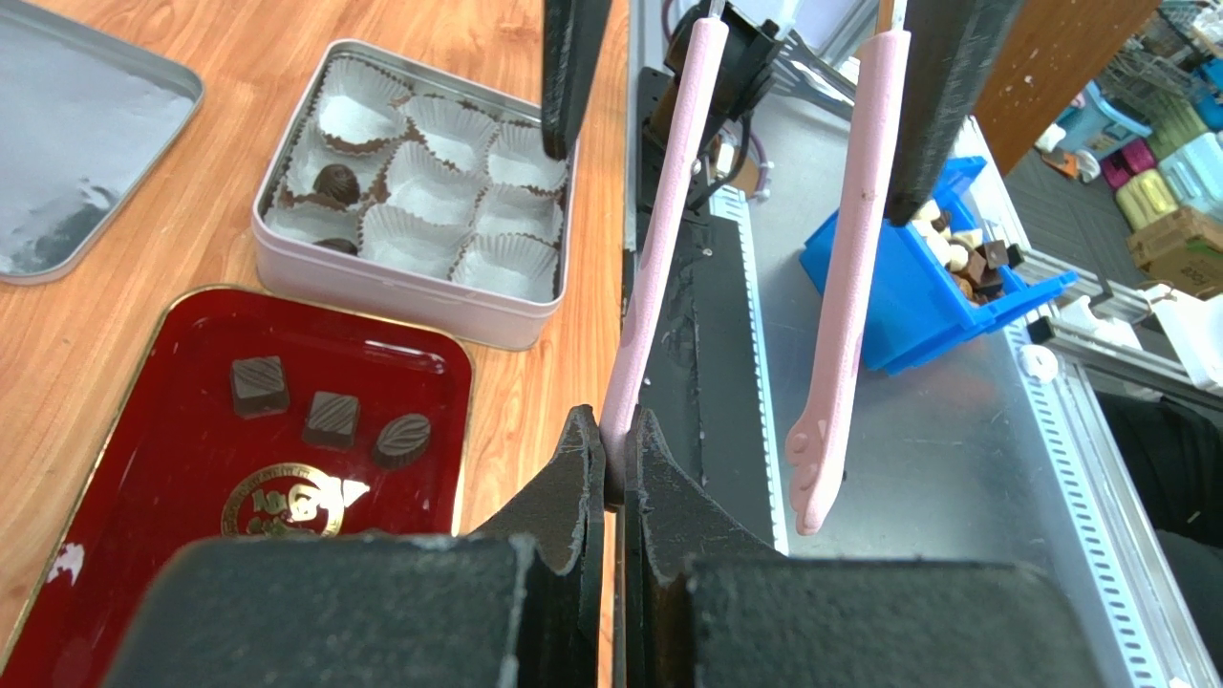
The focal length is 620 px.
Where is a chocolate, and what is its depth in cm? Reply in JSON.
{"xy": [256, 374], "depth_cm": 33.0}
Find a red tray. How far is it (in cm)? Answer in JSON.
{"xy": [193, 462], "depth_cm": 31.3}
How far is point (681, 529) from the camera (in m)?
0.078
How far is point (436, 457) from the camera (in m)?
0.363
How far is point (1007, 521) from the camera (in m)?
0.539
